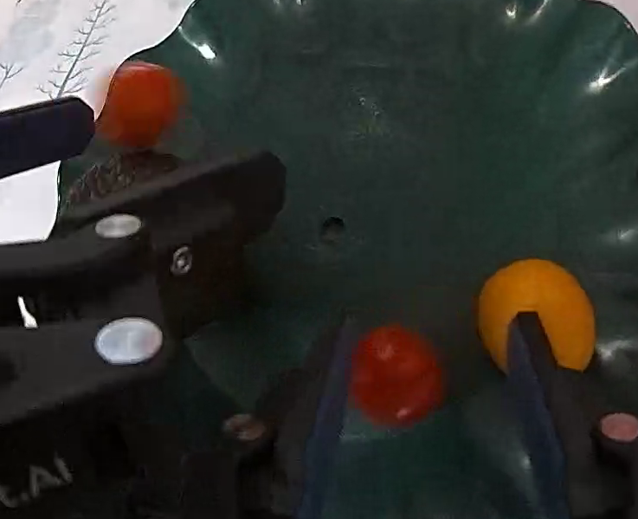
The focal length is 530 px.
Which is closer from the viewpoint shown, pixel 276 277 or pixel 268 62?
pixel 276 277

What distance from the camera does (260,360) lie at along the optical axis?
0.178 m

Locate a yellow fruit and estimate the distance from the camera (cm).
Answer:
[538, 285], 13.0 cm

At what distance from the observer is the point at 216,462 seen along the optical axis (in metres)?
0.078

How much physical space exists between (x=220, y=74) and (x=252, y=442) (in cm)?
17.3

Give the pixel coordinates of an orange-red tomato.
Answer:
[140,104]

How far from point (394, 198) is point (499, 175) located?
3.7cm

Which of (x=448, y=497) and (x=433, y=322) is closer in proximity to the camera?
(x=448, y=497)

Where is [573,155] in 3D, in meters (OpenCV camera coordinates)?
(0.084, -0.034, 0.159)

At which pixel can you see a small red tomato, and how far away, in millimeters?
[396, 375], 133 millimeters

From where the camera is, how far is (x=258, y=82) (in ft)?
0.692

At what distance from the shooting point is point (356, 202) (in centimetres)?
18.2

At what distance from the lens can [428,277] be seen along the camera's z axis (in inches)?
6.57

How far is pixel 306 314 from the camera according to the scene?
0.177 m

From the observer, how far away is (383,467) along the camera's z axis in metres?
0.154

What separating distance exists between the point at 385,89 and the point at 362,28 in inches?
1.26

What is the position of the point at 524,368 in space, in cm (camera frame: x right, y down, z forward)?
(4.1, 2.3, 10.1)

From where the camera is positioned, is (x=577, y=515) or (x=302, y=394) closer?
(x=577, y=515)

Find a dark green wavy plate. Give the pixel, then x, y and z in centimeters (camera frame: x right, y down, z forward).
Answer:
[470, 43], at (5.6, -8.1, 18.2)

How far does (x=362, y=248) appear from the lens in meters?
0.177
